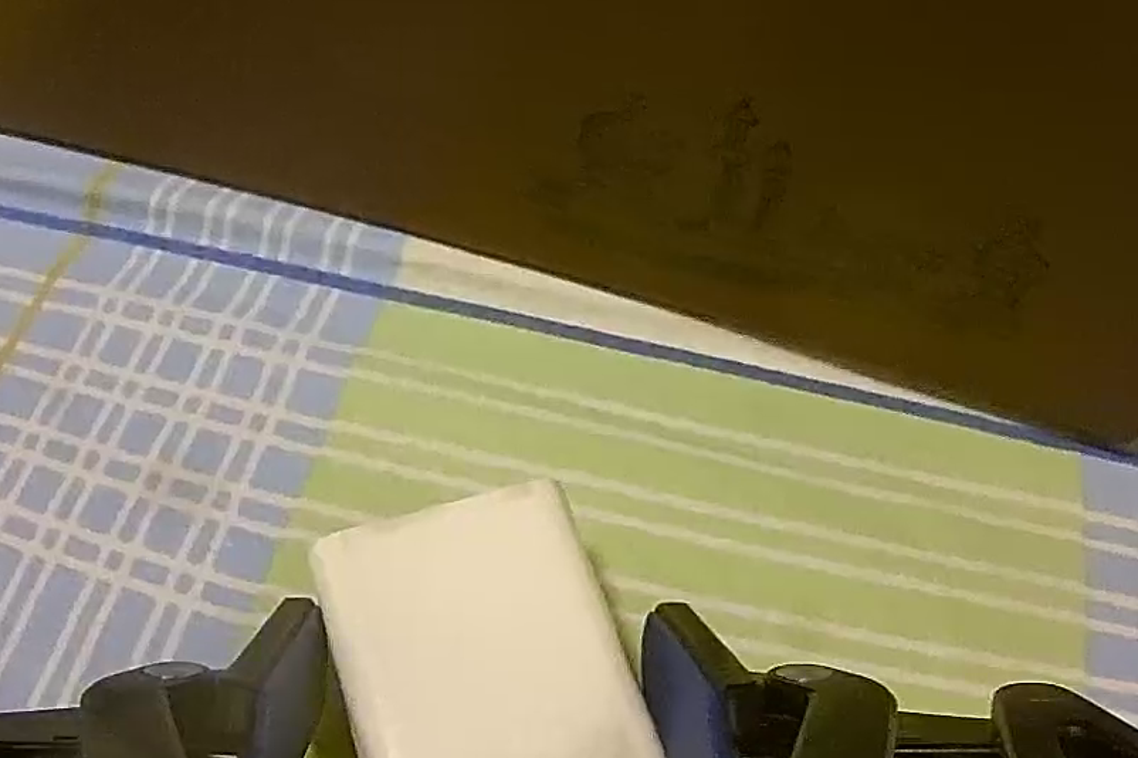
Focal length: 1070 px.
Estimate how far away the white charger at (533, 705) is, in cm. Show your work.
Real span ~ 3.5 cm
Opposite edges: (357, 752), (633, 679)
Apparent span = sqrt((633 - 357)**2 + (752 - 679)**2) = 285 px
Distance = focal length * real span / apparent span = 1070 * 3.5 / 285 = 13.1 cm
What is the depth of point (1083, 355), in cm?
17.5
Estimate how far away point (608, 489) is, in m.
0.191
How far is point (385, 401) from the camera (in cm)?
20.3
